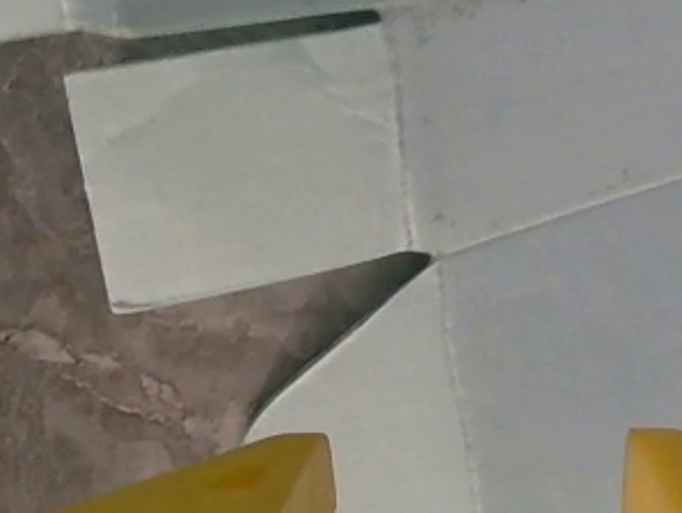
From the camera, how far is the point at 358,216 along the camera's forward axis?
14.8 centimetres

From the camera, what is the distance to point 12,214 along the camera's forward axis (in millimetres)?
129

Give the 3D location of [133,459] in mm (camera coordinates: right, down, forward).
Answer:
(-30, 29, 141)

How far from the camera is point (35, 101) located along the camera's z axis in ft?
0.418

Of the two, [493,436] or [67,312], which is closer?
[67,312]

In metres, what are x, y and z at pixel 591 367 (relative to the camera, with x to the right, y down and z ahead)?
(0.048, 0.021, 0.173)

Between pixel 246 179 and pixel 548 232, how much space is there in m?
0.058

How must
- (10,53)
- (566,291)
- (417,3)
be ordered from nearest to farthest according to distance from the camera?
(10,53), (417,3), (566,291)

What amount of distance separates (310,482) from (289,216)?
0.208 feet

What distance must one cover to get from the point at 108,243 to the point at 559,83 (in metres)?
0.083

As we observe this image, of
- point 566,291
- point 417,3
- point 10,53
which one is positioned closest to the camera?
point 10,53

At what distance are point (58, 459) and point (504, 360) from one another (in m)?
0.075

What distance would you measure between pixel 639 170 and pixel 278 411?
82 millimetres

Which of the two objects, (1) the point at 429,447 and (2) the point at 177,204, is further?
(1) the point at 429,447

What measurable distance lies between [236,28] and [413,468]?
0.080 m

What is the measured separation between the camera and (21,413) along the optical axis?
134 millimetres

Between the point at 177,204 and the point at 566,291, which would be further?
the point at 566,291

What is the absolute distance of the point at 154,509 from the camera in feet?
0.257

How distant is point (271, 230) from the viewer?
143 mm

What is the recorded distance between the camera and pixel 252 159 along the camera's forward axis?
140 mm

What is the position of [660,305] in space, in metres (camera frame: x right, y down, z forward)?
(0.064, 0.010, 0.177)

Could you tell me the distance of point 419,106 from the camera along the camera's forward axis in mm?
150

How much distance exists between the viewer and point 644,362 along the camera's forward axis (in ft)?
0.583
